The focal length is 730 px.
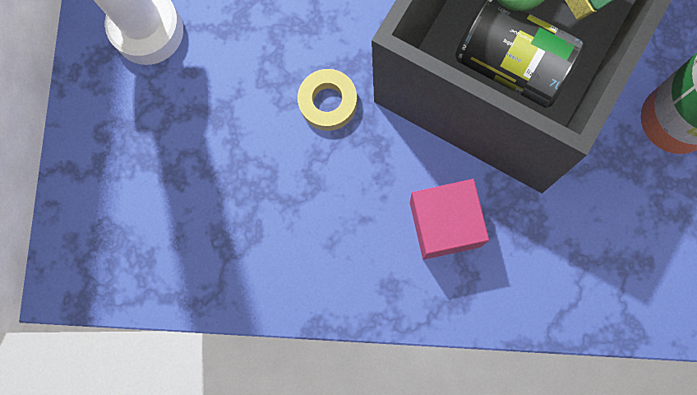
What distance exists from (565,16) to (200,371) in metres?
1.131

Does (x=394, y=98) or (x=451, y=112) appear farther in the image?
(x=394, y=98)

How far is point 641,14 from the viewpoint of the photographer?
64.4cm

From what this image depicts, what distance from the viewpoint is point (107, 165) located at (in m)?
0.781

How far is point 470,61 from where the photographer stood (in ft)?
2.402

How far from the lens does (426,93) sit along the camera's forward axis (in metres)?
0.662

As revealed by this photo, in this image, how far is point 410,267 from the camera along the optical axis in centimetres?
74.7

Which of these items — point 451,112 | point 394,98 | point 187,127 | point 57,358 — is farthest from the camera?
point 57,358

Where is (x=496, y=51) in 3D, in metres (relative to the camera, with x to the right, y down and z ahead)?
(0.144, -0.142, 0.711)

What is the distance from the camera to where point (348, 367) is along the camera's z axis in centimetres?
157.3

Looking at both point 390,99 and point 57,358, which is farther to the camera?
point 57,358

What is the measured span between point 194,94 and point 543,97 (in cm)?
36.6

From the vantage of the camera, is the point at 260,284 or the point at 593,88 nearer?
the point at 593,88

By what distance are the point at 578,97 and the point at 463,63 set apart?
0.130 metres

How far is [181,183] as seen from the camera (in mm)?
774

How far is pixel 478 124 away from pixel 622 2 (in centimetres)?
25.7

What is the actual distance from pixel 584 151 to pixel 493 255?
0.189 m

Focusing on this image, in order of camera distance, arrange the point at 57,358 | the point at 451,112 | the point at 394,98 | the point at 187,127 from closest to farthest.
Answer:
the point at 451,112
the point at 394,98
the point at 187,127
the point at 57,358

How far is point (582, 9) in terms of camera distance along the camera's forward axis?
658 mm

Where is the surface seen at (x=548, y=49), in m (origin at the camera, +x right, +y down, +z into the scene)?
(0.192, -0.142, 0.700)

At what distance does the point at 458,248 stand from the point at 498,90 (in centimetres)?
18.6

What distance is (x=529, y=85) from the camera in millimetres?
716

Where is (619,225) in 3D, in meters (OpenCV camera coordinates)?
(0.276, 0.028, 0.744)
